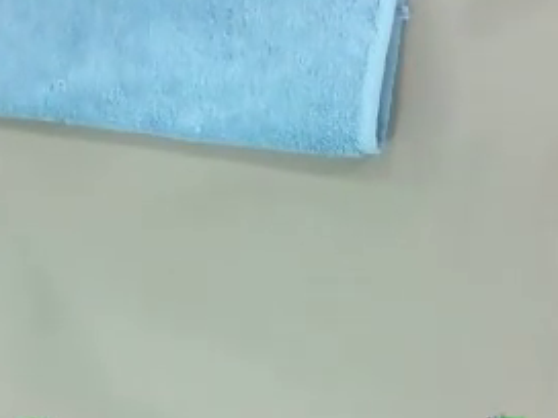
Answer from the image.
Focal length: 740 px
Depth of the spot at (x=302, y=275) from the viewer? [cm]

around 36.7 centimetres

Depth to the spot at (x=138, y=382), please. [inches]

around 16.1 inches

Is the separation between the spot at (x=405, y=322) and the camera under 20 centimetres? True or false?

false

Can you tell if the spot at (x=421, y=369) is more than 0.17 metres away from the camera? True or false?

true

